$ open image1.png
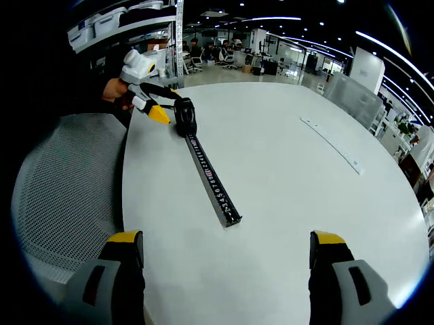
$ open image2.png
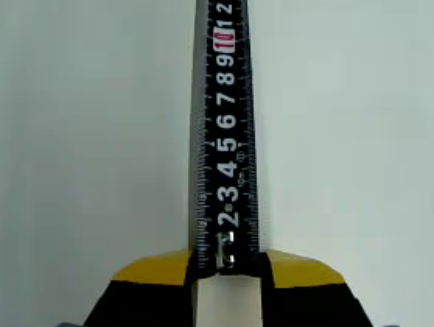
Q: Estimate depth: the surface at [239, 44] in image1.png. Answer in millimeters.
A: 4118 mm
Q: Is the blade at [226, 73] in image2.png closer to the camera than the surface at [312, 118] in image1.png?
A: Yes
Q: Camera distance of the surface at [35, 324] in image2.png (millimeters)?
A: 132 mm
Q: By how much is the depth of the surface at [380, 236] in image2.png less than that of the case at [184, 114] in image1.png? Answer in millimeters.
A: 174 mm
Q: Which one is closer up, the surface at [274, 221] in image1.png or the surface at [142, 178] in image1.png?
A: The surface at [274, 221] in image1.png
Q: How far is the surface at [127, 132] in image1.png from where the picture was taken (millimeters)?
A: 382 mm
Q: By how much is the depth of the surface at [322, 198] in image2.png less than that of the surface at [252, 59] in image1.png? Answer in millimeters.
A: 3534 mm
